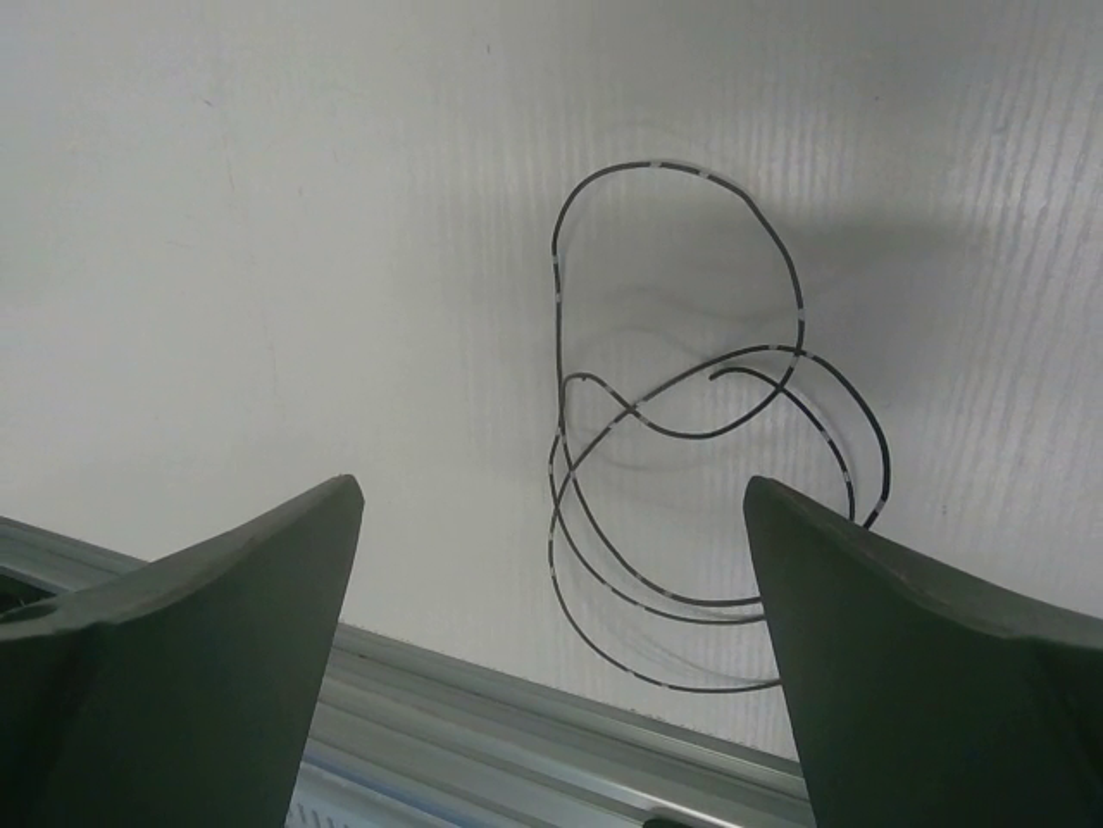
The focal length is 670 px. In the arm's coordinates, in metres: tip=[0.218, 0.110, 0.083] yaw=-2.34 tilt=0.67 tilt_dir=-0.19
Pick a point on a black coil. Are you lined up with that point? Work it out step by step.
Black coil: at (681, 435)
Where the gripper would land if lowered vertically: (645, 407)
Offset right in the image ≈ 0.013 m
Offset up in the image ≈ -0.007 m
Image right, in the arm's axes = (cos(yaw), sin(yaw)) = (cos(-2.34), sin(-2.34)) = (-0.696, -0.718)
Image up, in the arm's axes = (-sin(yaw), cos(yaw)) = (0.718, -0.696)
Move = offset right × image right + offset up × image up = 0.013 × (-0.696, -0.718) + (-0.007) × (0.718, -0.696) = (-0.014, -0.004) m
Target = tip + move = (0.218, 0.110) + (-0.014, -0.004) = (0.204, 0.106) m
Length of the move = √((-0.014)² + (-0.004)²) = 0.015 m
Lined up (within 0.02 m)? 0.015 < 0.02, so yes
